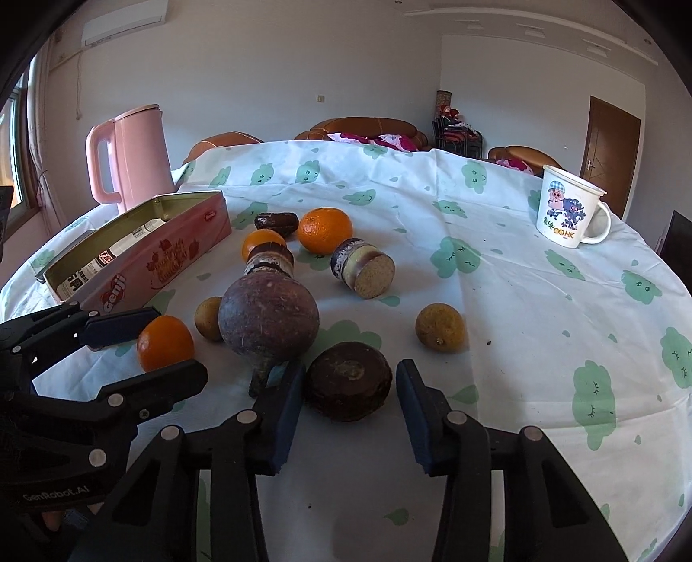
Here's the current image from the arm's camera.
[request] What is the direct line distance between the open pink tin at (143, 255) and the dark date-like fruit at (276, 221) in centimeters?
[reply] 12.4
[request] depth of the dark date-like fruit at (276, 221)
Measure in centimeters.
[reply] 23.1
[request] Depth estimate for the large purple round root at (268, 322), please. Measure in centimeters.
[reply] 10.9
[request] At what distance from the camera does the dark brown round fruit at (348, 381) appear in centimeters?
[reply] 10.4
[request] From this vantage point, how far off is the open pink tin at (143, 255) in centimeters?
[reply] 16.4
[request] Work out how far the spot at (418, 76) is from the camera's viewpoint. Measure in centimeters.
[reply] 296.1
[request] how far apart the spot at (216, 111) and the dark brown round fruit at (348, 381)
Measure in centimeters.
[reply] 270.8
